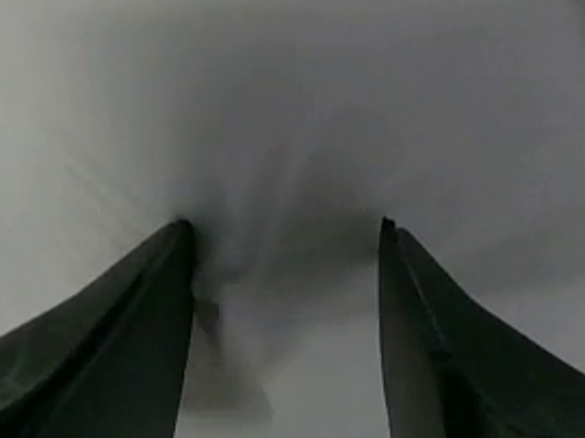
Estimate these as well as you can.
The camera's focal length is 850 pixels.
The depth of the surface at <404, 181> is 15.2 cm.
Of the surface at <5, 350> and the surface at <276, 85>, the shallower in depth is the surface at <5, 350>.
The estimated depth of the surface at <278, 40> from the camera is 13.9 cm.
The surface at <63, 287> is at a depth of 15.1 cm.
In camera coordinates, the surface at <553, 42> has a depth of 14.6 cm.
